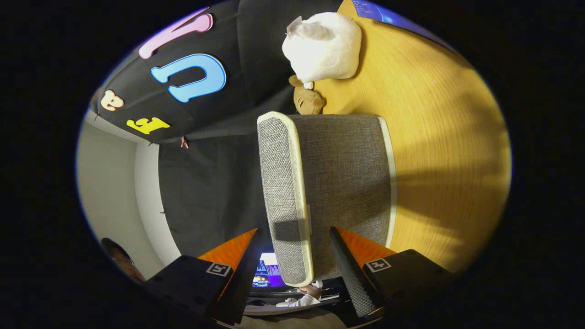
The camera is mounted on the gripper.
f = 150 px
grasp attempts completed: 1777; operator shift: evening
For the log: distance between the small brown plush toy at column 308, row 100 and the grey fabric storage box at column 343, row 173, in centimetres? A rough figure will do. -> ~32 centimetres
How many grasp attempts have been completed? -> 1777 grasp attempts
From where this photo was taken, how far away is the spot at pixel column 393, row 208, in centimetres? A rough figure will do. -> ~18 centimetres
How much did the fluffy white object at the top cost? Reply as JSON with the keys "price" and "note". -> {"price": null, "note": "The price can't be told from the photo."}
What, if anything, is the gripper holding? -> It doesn't appear to be holding anything; its jaws are open around the near end of a grey fabric-covered object.
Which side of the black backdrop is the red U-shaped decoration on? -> The U-shaped decoration is blue, not red, and it is on the upper left of the photo.
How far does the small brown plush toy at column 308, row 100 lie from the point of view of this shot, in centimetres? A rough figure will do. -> ~39 centimetres
